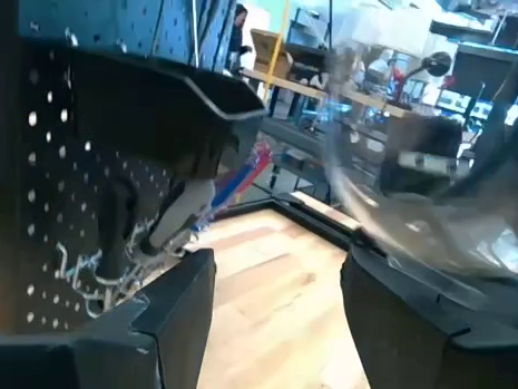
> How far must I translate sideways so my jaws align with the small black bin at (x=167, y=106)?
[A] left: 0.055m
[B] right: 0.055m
A
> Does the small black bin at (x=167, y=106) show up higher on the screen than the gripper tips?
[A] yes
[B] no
A
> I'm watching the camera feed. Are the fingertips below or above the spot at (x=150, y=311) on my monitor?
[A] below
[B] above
B
